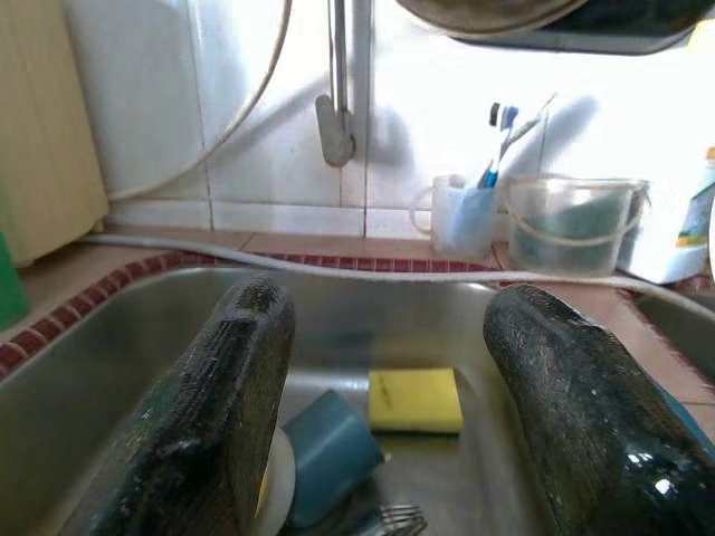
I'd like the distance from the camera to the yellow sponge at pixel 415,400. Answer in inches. Its depth is about 18.3in.
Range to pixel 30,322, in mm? The camera is 353mm from pixel 30,322.
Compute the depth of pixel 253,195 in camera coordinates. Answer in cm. 53.3cm.
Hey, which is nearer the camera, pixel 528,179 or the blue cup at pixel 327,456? The nearer one is the blue cup at pixel 327,456.
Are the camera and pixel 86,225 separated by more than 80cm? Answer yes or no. No
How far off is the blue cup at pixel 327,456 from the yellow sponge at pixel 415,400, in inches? Estimated: 5.1in.
